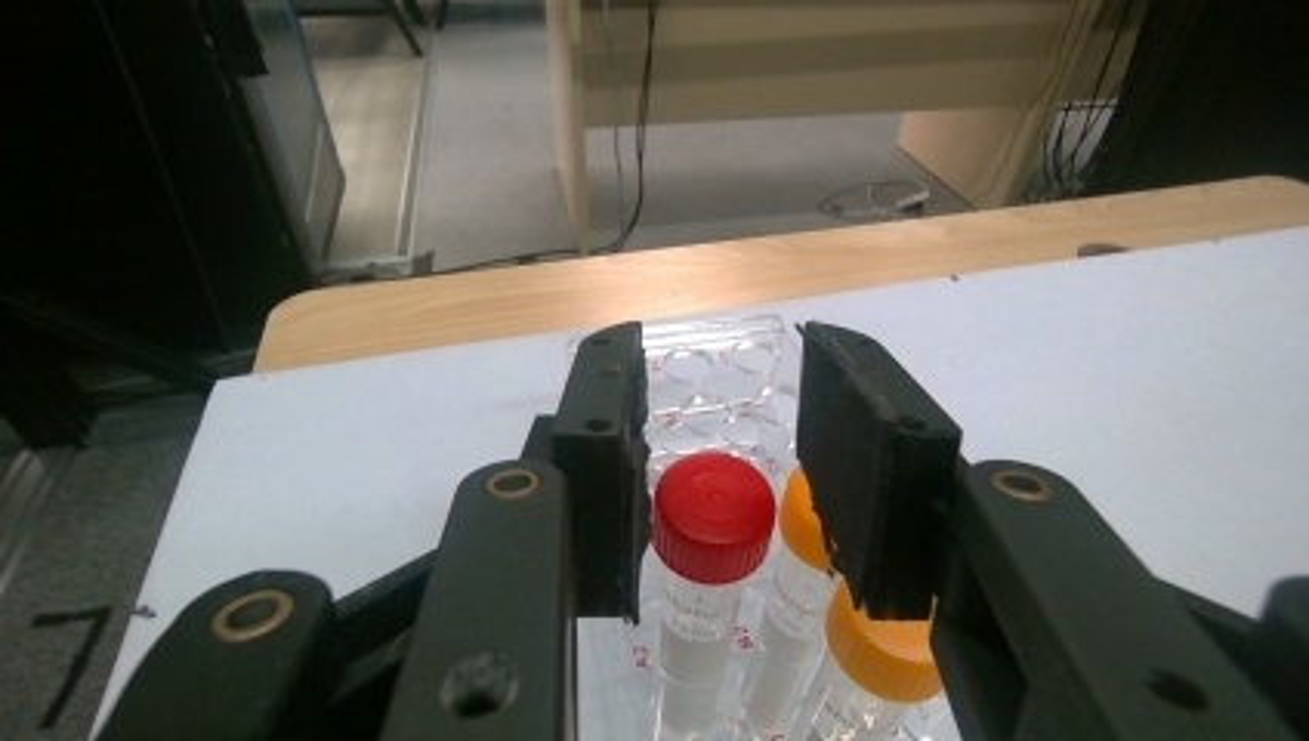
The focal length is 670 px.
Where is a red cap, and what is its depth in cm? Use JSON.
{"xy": [714, 507], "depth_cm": 9.6}
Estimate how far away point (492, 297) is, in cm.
40.7
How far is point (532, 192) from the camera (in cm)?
196.1
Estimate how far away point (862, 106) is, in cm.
153.7
